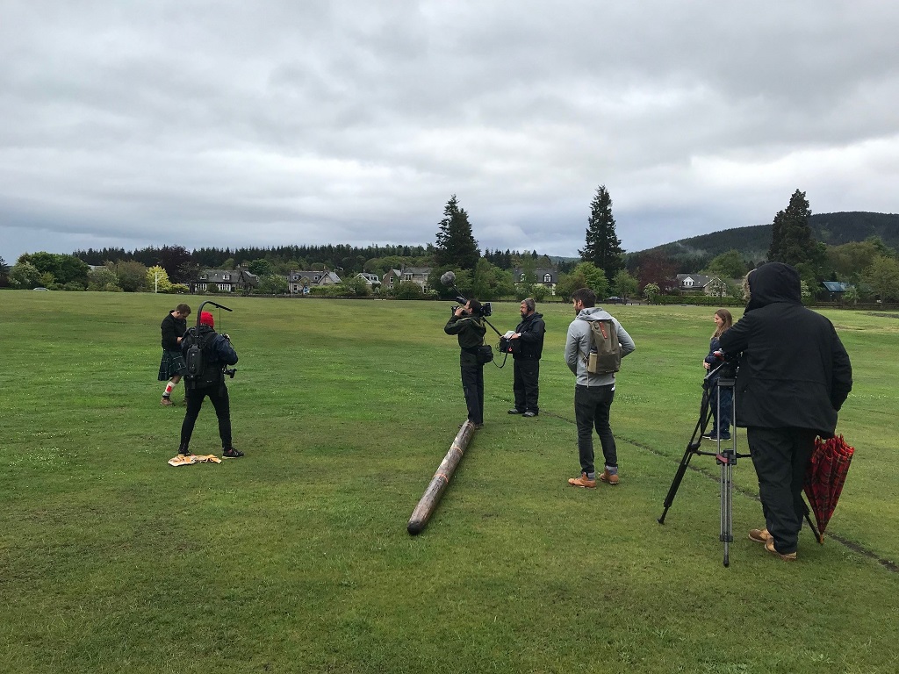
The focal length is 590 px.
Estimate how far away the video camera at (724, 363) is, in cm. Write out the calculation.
Edges: (703, 362), (740, 362)
Actual size ≈ 37.5 cm
Size in the image = 740 - 703 = 37 px
Depth = focal length × actual size / size in the image = 590 × 37.5 / 37 = 598.0 cm
